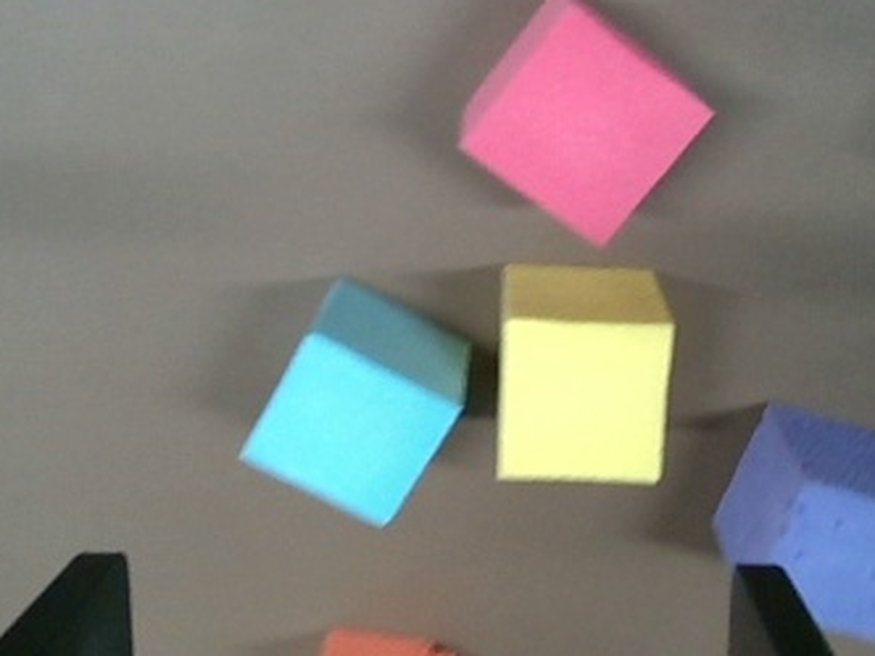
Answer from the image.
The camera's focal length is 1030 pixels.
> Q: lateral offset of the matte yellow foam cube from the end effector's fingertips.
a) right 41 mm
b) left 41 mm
a
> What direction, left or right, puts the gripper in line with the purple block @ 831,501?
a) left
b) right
b
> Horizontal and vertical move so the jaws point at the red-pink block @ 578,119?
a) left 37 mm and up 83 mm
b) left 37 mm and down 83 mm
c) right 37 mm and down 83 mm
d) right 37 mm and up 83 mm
d
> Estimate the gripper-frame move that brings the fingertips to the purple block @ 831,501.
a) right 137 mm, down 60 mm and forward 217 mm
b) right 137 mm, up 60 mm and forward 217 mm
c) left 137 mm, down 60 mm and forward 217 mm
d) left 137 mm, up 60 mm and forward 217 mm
a
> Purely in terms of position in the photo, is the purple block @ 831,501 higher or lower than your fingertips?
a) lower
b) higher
b
